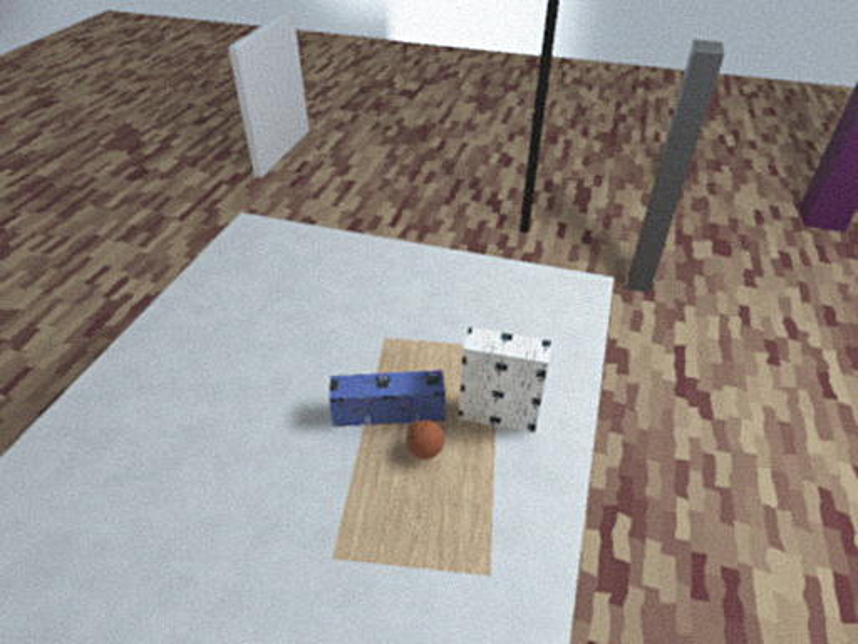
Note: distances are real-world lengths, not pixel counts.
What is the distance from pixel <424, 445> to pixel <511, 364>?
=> 22 cm.
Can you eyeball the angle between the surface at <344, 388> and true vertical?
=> 89 deg.
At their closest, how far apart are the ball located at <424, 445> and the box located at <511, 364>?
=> 7 cm.
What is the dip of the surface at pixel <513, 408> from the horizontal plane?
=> 90 deg.
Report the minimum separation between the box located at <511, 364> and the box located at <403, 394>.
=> 3 cm.
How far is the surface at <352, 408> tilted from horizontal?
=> 90 deg.
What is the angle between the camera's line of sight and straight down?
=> 48 deg.
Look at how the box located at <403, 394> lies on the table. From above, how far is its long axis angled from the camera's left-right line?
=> 4 deg.
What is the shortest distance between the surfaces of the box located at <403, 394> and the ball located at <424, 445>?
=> 4 cm.
